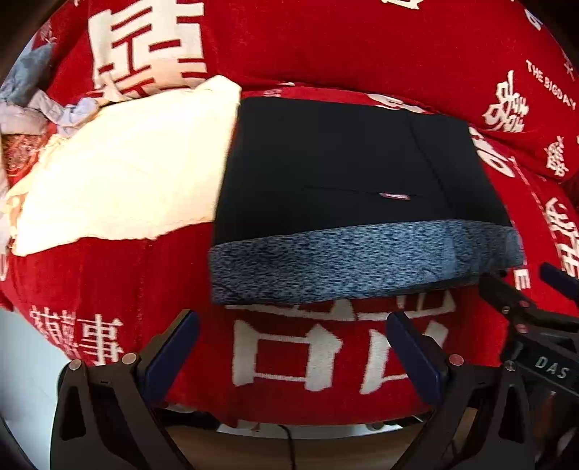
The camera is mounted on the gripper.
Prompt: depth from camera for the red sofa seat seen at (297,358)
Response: ~16.3 centimeters

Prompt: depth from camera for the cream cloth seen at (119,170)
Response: ~23.2 centimeters

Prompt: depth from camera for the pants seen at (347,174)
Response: ~15.1 centimeters

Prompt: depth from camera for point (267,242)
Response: ~13.6 centimeters

